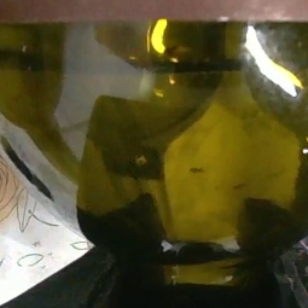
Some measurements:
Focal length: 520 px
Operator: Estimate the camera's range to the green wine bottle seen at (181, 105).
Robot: approximately 66 mm
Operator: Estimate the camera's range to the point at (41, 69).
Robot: approximately 68 mm
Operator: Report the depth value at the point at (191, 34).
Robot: approximately 62 mm
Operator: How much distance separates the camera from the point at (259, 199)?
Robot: approximately 73 mm
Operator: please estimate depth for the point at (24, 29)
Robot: approximately 67 mm
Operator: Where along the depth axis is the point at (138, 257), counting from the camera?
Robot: approximately 84 mm
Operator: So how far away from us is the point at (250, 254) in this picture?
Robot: approximately 81 mm
